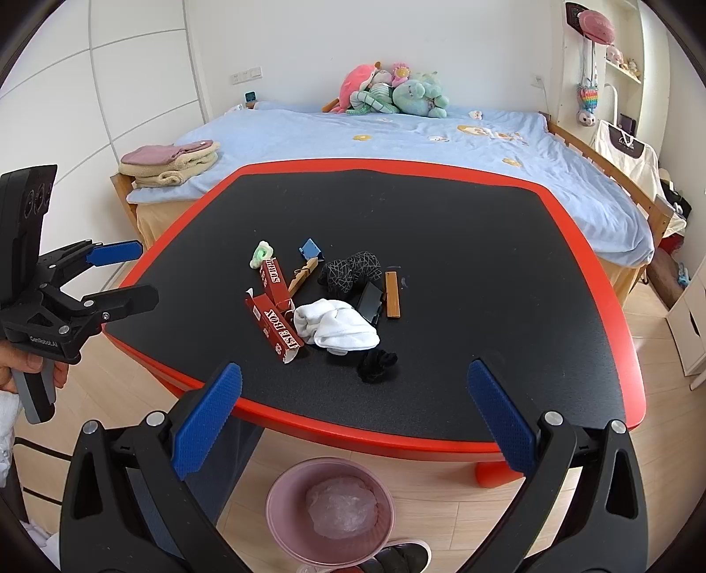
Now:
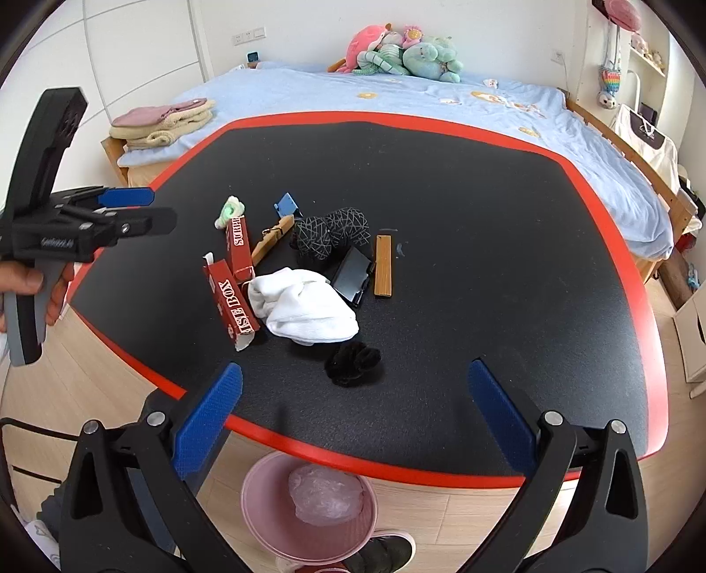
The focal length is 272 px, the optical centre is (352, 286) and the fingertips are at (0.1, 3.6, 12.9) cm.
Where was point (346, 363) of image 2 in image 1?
[373, 364]
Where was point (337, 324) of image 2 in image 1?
[365, 337]
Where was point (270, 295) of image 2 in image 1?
[313, 318]
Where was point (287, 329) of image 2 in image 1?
[330, 342]
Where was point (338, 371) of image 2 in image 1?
[367, 371]
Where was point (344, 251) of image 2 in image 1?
[362, 286]
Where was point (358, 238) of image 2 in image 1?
[372, 275]
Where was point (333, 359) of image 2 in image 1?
[364, 362]
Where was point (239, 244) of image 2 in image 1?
[276, 281]
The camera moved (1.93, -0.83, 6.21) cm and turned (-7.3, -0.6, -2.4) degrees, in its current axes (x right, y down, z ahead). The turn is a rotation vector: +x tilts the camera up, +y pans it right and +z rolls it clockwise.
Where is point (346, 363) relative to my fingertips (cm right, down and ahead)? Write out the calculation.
Match in image 1: (373, 364)
Lens distortion: small
Corrected for the turn = (373, 364) rotated by (7.3, 0.6, 2.4) degrees = (373, 329)
Disparity in y = 329 - 363 = -34 px
Pixels from centre = 329 - 286 = 43 px
Depth = (focal length × move down - pixels from centre × move ahead) / disparity = (272 × (-0.83) - 43 × 6.21) / (-34) = (-225.76 - 267.03) / (-34) = -492.79 / (-34) = 14.5 cm
Right of the camera = (x - centre x) × depth / focal length = (346 - 352) × 14.5 / 272 = -0.3 cm
Down from the camera = (y - centre y) × depth / focal length = (363 - 286) × 14.5 / 272 = 4.1 cm
Offset = (right, down, depth) - fingertips = (-0.3, 4.1, 14.5) - (0.1, 3.6, 12.9) = (-0.4, 0.5, 1.6) cm
Between the fingers? maybe
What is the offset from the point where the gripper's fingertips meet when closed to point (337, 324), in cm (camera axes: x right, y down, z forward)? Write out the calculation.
Match in image 1: (365, 337)
Lens distortion: small
Corrected for the turn = (365, 337) rotated by (7.3, 0.6, 2.4) degrees = (366, 302)
Disparity in x = 366 - 337 = 29 px
Pixels from centre = 366 - 352 = 14 px
Depth = (focal length × move right - pixels from centre × move ahead) / disparity = (272 × 1.93 - 14 × 6.21) / 29 = (524.96 - 86.94) / 29 = 438.02 / 29 = 15.1 cm
Right of the camera = (x - centre x) × depth / focal length = (337 - 352) × 15.1 / 272 = -0.8 cm
Down from the camera = (y - centre y) × depth / focal length = (324 - 286) × 15.1 / 272 = 2.1 cm
Offset = (right, down, depth) - fingertips = (-0.8, 2.1, 15.1) - (0.1, 3.6, 12.9) = (-0.9, -1.5, 2.2) cm
Between the fingers? no
